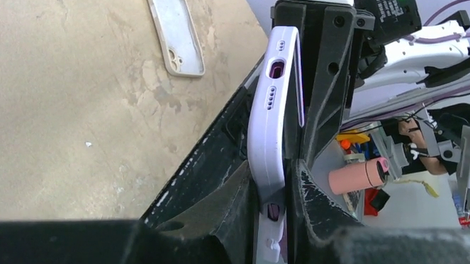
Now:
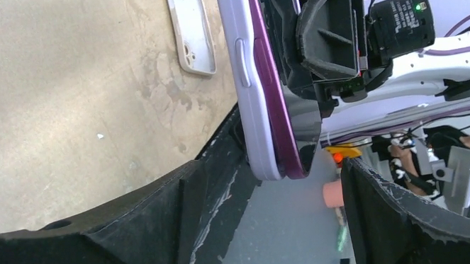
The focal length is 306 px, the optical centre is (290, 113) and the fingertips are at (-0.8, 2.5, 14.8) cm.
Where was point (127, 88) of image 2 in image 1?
[113, 98]
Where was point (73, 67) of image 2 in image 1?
[58, 83]
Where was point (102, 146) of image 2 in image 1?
[91, 153]
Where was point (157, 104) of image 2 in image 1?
[145, 109]
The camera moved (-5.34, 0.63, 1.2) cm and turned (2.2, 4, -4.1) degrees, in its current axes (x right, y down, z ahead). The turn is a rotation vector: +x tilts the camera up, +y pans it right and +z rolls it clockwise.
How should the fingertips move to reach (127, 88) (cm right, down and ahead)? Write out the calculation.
In image 1: (113, 98)
Lens distortion: small
With the camera's turn undone = (113, 98) rotated by (-2.2, -4, 4.1) degrees = (85, 95)
Disparity in x = 85 - 127 = -42 px
Pixels from centre = 85 - 290 = -205 px
Depth = (focal length * move right - pixels from centre * move ahead) / disparity = (306 * (-5.34) - (-205) * 1.2) / (-42) = (-1634.04 - (-246)) / (-42) = -1388.04 / (-42) = 33.0 cm
Right of the camera ~ -17.9 cm
Down from the camera ~ -2.7 cm
From the fingertips = (right, down, depth) - fingertips = (-17.9, -2.7, 33.0) - (-0.8, 2.5, 14.8) = (-17.1, -5.2, 18.2) cm
Between the fingers? no
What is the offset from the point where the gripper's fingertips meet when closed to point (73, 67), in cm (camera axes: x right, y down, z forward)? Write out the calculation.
In image 1: (58, 83)
Lens distortion: small
With the camera's turn undone = (58, 83) rotated by (-2.2, -4, 4.1) degrees = (26, 75)
Disparity in x = 26 - 73 = -47 px
Pixels from centre = 26 - 290 = -264 px
Depth = (focal length * move right - pixels from centre * move ahead) / disparity = (306 * (-5.34) - (-264) * 1.2) / (-47) = (-1634.04 - (-316.8)) / (-47) = -1317.24 / (-47) = 28.0 cm
Right of the camera ~ -20.2 cm
Down from the camera ~ -4.2 cm
From the fingertips = (right, down, depth) - fingertips = (-20.2, -4.2, 28.0) - (-0.8, 2.5, 14.8) = (-19.4, -6.7, 13.2) cm
Between the fingers? no
